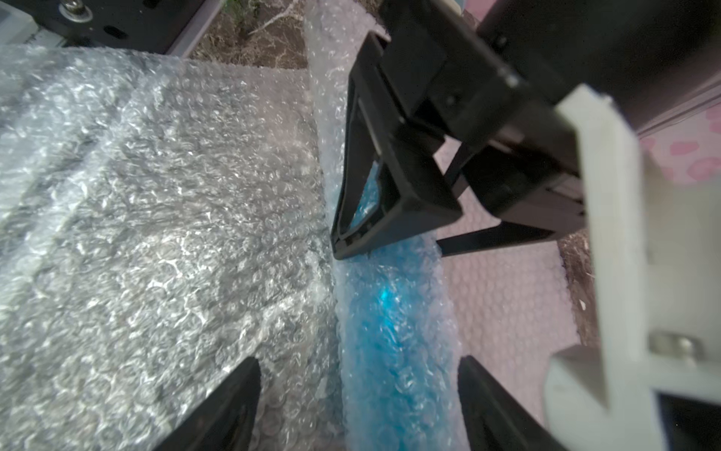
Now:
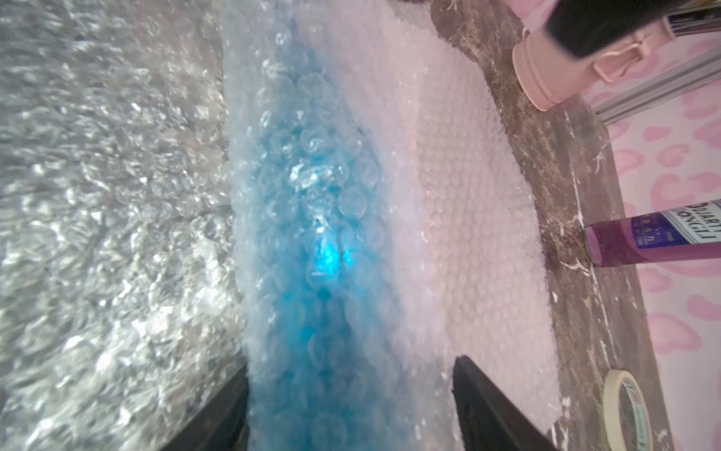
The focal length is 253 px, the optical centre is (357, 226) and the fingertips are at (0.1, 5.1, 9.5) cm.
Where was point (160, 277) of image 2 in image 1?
[289, 274]
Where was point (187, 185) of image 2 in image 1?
[300, 216]
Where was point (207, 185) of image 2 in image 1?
[310, 216]
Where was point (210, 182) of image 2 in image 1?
[311, 214]
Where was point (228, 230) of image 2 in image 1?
[323, 246]
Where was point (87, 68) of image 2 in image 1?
[248, 149]
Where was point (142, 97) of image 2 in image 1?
[275, 164]
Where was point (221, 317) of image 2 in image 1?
[324, 301]
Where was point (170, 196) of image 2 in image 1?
[291, 224]
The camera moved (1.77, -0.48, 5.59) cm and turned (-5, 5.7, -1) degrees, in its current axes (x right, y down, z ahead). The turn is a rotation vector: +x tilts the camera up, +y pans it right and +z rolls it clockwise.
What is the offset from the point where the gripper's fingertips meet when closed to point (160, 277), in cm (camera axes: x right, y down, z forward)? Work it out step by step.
Match in image 1: (289, 274)
Lens distortion: small
Without the rotation = (289, 274) rotated by (5, -5.7, 1) degrees = (262, 251)
Disparity in x = 262 - 160 = 102 px
Pixels from centre = 262 - 357 = -95 px
Depth = (focal length * move right - pixels from centre * move ahead) / disparity = (253 * 1.77 - (-95) * 5.59) / 102 = (447.81 - (-531.05)) / 102 = 978.86 / 102 = 9.6 cm
Right of the camera = (x - centre x) * depth / focal length = (160 - 357) * 9.6 / 253 = -7.5 cm
Down from the camera = (y - centre y) * depth / focal length = (277 - 226) * 9.6 / 253 = 1.9 cm
From the fingertips = (right, down, depth) - fingertips = (-7.5, 1.9, 9.6) - (0.1, 5.1, 9.5) = (-7.6, -3.2, 0.1) cm
Between the fingers? no
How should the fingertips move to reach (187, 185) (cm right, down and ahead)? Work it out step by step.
Match in image 1: (300, 216)
Lens distortion: small
Without the rotation = (300, 216) rotated by (5, -5.7, 1) degrees = (273, 192)
Disparity in x = 273 - 187 = 86 px
Pixels from centre = 273 - 357 = -84 px
Depth = (focal length * move right - pixels from centre * move ahead) / disparity = (253 * 1.77 - (-84) * 5.59) / 86 = (447.81 - (-469.56)) / 86 = 917.37 / 86 = 10.7 cm
Right of the camera = (x - centre x) * depth / focal length = (187 - 357) * 10.7 / 253 = -7.2 cm
Down from the camera = (y - centre y) * depth / focal length = (185 - 226) * 10.7 / 253 = -1.7 cm
From the fingertips = (right, down, depth) - fingertips = (-7.2, -1.7, 10.7) - (0.1, 5.1, 9.5) = (-7.3, -6.8, 1.2) cm
Between the fingers? no
